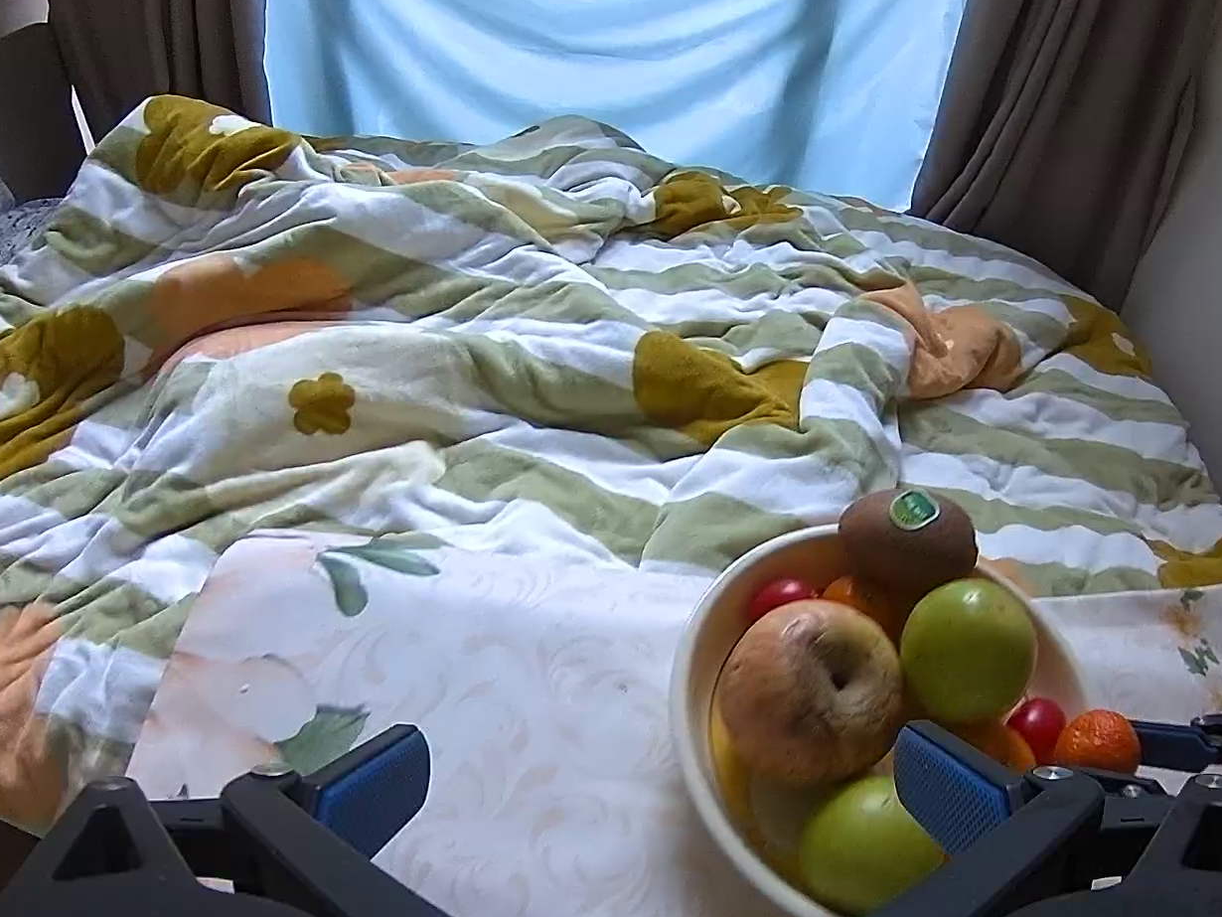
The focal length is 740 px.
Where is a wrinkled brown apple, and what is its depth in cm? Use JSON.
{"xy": [811, 687], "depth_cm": 24.5}
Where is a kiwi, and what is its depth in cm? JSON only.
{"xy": [905, 538], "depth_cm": 29.2}
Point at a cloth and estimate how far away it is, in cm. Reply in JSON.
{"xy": [1065, 117], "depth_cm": 99.0}
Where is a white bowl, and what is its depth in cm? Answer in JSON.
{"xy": [811, 552], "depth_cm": 33.0}
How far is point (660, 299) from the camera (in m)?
0.840
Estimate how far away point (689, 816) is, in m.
0.277
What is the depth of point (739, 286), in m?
0.868
